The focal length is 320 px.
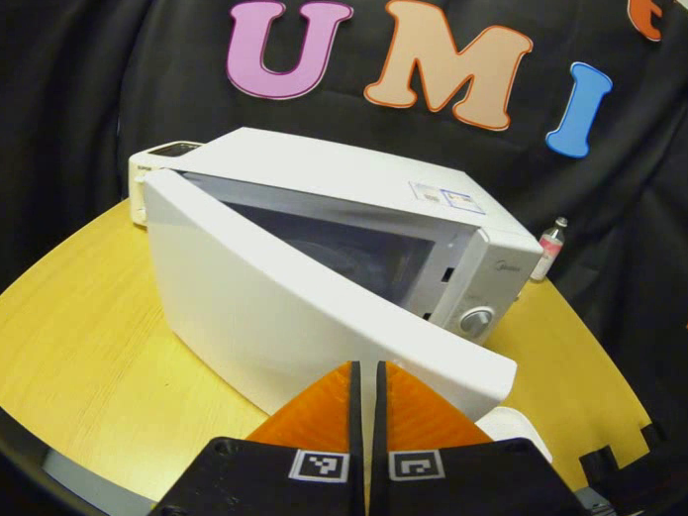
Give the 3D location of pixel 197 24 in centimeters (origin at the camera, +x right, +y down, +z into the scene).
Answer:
(-40.7, -67.0, 53.6)

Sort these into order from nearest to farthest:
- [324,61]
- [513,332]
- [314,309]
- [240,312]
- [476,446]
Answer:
[476,446], [314,309], [240,312], [513,332], [324,61]

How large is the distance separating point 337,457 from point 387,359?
0.277 ft

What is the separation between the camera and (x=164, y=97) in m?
0.643

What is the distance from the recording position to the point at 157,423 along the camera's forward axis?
0.257 meters

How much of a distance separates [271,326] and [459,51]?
0.697m

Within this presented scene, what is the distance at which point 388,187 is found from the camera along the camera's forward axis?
0.330 metres

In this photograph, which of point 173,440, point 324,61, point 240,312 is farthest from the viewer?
point 324,61

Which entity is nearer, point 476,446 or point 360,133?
point 476,446

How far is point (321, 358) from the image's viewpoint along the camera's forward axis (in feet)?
0.612

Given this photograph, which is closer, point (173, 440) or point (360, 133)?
point (173, 440)

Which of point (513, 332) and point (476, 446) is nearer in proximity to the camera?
point (476, 446)

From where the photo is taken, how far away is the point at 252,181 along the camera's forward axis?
27.3 centimetres

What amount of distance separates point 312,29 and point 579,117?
2.272 ft

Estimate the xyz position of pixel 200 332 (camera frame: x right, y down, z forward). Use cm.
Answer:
(-14.8, 8.9, 29.4)

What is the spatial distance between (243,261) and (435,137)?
2.023 ft

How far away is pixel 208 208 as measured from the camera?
0.220 meters

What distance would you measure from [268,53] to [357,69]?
9.02 inches

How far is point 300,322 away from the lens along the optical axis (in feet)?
0.597

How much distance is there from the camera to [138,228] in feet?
1.814

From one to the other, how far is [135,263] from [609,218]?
3.745 ft

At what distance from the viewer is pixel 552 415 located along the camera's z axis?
13.09 inches

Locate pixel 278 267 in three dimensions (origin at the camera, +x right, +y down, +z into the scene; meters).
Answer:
(-0.038, 0.007, 0.183)
